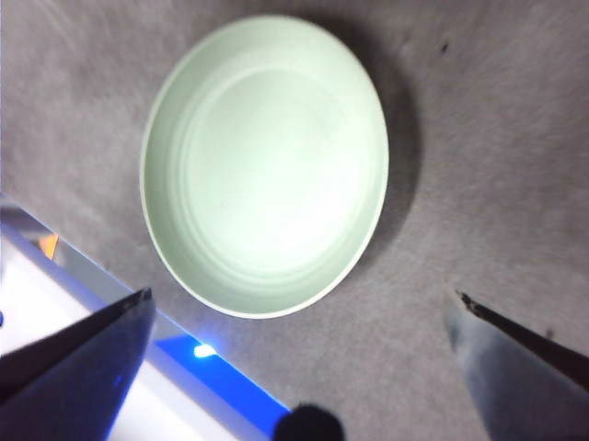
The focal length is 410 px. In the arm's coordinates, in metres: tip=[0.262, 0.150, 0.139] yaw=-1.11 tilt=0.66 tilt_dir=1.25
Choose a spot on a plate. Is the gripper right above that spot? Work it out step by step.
Plate: pixel (266, 164)
Going straight down, the gripper lands at: (405, 278)
Gap right in the image ≈ -0.094 m
Gap up in the image ≈ 0.076 m
Image right, in the arm's axes = (cos(yaw), sin(yaw)) = (cos(-1.11), sin(-1.11)) = (0.445, -0.896)
Image up, in the arm's axes = (-sin(yaw), cos(yaw)) = (0.896, 0.445)
Move = gap right × image right + gap up × image up = -0.094 × (0.445, -0.896) + 0.076 × (0.896, 0.445) = (0.026, 0.118) m
Goal = tip + move = (0.262, 0.150) + (0.026, 0.118) = (0.288, 0.268) m
Distance to move = √(0.026² + 0.118²) = 0.121 m
Lined up (within 0.02 m)? 0.121 ≥ 0.02, so no
